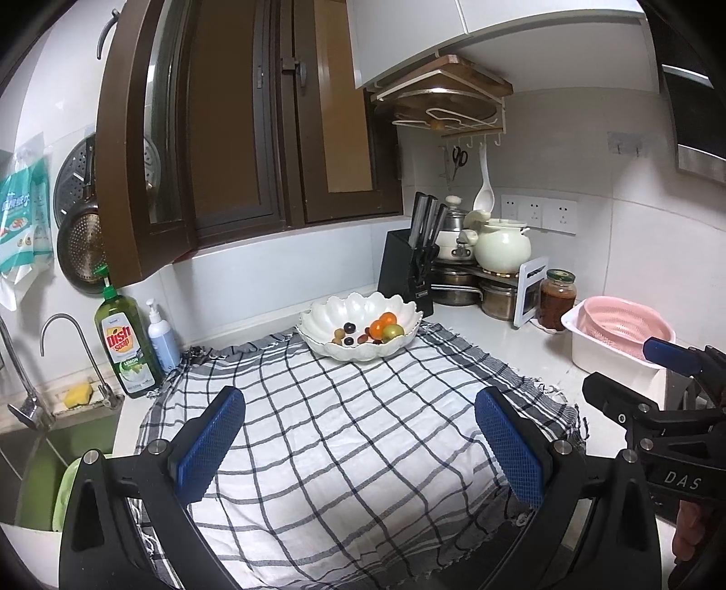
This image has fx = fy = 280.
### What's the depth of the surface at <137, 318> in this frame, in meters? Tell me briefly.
In camera coordinates, the surface at <137, 318> has a depth of 0.454m.

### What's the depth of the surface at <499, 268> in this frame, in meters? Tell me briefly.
In camera coordinates, the surface at <499, 268> has a depth of 0.637m.

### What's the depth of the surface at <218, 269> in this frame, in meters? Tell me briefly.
In camera coordinates, the surface at <218, 269> has a depth of 0.610m.

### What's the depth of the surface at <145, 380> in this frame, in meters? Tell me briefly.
In camera coordinates, the surface at <145, 380> has a depth of 0.470m.

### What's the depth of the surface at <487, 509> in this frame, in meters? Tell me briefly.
In camera coordinates, the surface at <487, 509> has a depth of 0.273m.

